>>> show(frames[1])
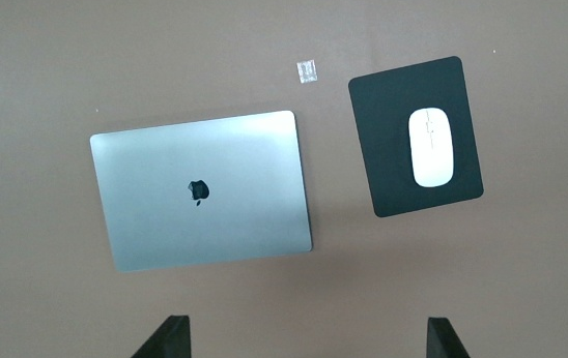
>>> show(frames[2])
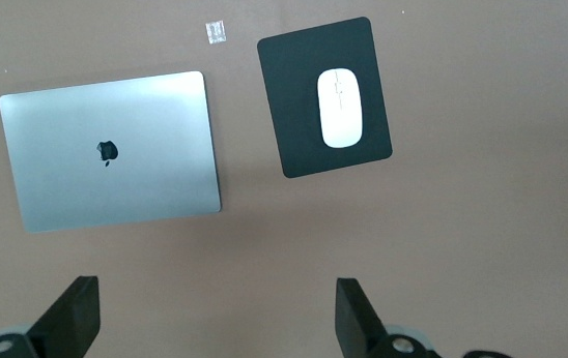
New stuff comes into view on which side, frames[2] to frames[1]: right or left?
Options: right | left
left
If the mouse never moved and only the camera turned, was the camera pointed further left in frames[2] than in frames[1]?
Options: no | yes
no
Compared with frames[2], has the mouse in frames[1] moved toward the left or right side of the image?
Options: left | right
right
